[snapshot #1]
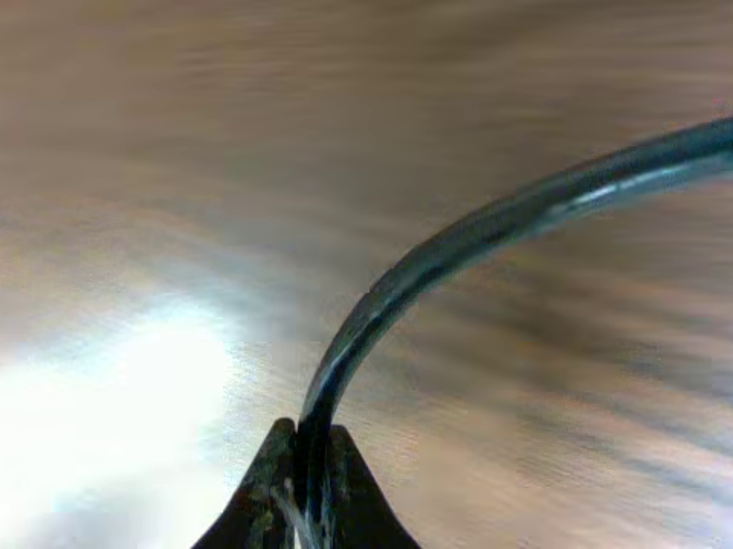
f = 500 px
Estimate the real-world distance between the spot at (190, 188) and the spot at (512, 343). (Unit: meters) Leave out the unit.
0.106
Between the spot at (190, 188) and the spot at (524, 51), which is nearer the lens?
spot at (524, 51)
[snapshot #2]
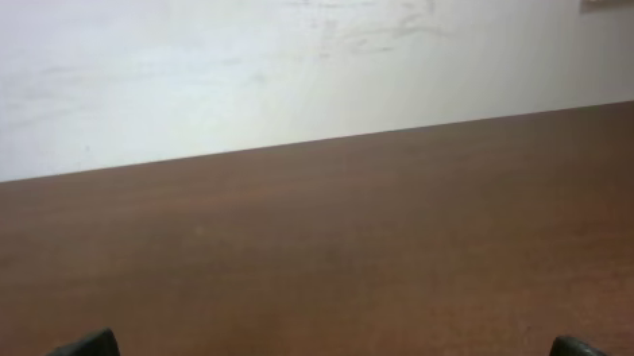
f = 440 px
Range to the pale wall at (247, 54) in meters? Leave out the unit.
0.571
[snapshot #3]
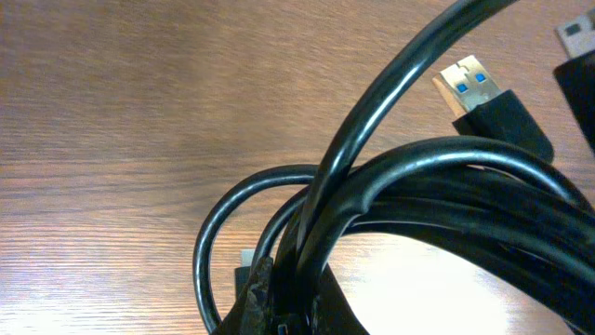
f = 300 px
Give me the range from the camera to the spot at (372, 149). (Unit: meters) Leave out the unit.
0.196
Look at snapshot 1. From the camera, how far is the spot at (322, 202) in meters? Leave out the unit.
0.131
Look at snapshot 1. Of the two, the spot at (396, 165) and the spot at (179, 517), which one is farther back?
spot at (179, 517)
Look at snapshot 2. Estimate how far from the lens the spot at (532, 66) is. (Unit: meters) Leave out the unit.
0.570
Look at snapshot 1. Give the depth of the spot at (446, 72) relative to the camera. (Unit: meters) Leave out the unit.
0.112
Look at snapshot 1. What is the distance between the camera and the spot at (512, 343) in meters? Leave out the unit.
0.112
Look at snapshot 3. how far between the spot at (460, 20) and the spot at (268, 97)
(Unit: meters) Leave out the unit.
0.136
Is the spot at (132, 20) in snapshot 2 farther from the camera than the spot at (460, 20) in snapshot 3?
yes
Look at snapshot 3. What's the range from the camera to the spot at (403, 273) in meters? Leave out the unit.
0.198
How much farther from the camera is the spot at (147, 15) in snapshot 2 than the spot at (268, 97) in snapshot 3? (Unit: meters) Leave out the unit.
0.363
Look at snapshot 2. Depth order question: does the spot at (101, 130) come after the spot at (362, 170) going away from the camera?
yes
